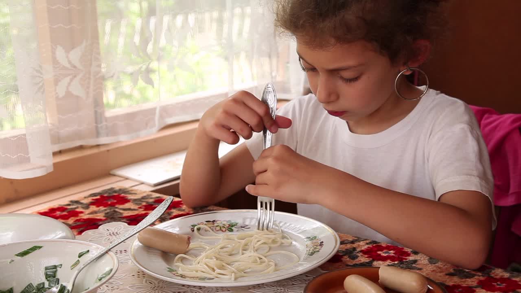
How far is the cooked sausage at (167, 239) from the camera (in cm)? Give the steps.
Edges: (137, 234), (189, 246)
Actual size ≈ 8.5 cm
Size in the image = √((189 - 137)² + (246 - 234)²) = 53 px
Focal length ≈ 550 px
Distance = focal length · actual size / size in the image = 550 · 8.5 / 53 = 88.2 cm
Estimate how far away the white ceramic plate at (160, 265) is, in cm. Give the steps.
Edges: (130, 248), (338, 248)
Actual size ≈ 35.0 cm
Size in the image = 338 - 130 = 208 px
Distance = focal length · actual size / size in the image = 550 · 35.0 / 208 = 92.5 cm
